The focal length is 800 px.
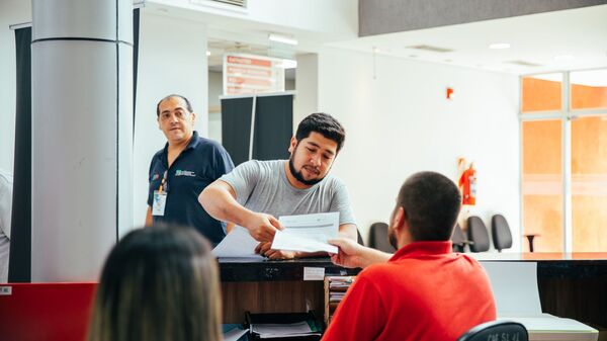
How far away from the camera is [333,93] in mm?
8859

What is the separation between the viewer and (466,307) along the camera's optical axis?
7.04 feet

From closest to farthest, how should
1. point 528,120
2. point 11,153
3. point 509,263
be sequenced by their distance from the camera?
point 509,263, point 11,153, point 528,120

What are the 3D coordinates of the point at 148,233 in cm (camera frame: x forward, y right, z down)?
(111, -22, 9)

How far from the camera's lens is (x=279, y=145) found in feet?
23.4

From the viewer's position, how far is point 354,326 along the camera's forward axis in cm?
209

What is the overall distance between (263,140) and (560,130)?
554cm

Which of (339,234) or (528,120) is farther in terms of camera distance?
(528,120)

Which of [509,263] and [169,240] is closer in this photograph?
[169,240]

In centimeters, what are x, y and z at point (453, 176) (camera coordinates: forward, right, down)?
(1049, 197, 8)

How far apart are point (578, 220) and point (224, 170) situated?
24.9ft

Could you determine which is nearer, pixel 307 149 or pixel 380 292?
pixel 380 292

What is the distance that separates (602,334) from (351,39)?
555 cm

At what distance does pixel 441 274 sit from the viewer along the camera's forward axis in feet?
7.05

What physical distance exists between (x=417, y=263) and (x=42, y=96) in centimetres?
121

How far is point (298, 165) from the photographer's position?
3.38m

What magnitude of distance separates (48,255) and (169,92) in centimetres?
471

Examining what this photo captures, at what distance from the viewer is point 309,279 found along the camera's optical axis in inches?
118

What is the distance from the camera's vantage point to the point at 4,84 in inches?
245

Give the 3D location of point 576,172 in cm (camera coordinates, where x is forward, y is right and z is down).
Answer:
(1115, 380, 3)

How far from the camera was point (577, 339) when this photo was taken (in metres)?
2.97

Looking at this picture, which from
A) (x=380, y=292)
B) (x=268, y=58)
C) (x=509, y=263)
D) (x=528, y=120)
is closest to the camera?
(x=380, y=292)

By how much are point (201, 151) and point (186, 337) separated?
13.0ft
